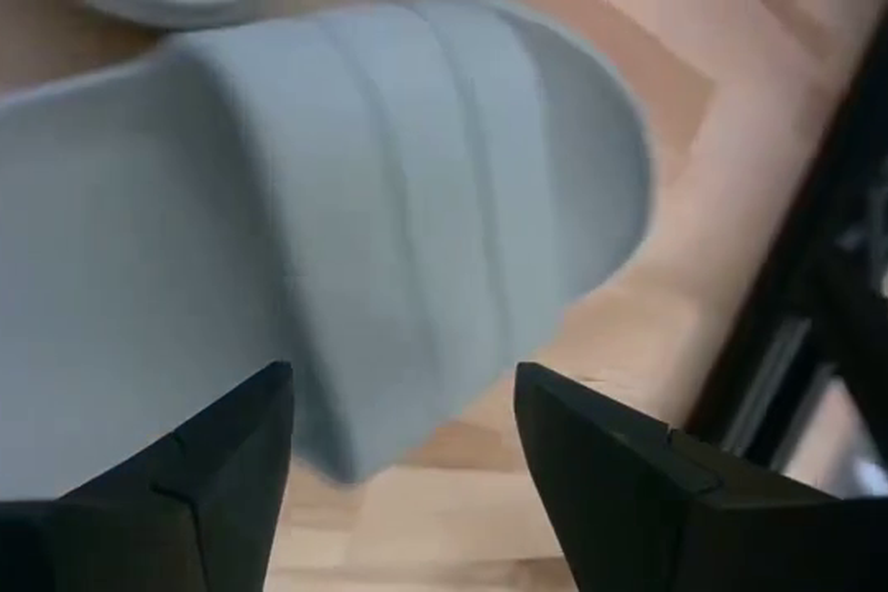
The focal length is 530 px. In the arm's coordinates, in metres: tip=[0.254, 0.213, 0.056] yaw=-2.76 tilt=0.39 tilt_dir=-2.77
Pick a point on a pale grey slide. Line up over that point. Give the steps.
Pale grey slide: pixel (336, 214)
Spot straight below the gripper: (351, 316)
Error right in the picture ≈ -0.004 m
Error up in the picture ≈ 0.027 m
Picture right, in the arm's axes = (cos(yaw), sin(yaw)) = (cos(-2.76), sin(-2.76)) = (-0.928, -0.372)
Picture up, in the arm's axes = (-sin(yaw), cos(yaw)) = (0.372, -0.928)
Move = error right × picture right + error up × picture up = -0.004 × (-0.928, -0.372) + 0.027 × (0.372, -0.928) = (0.014, -0.024) m
Target = tip + move = (0.254, 0.213) + (0.014, -0.024) = (0.268, 0.189) m
Length of the move = √(0.014² + (-0.024)²) = 0.028 m
Already lined up (within 0.02 m)? 0.028 ≥ 0.02, so no
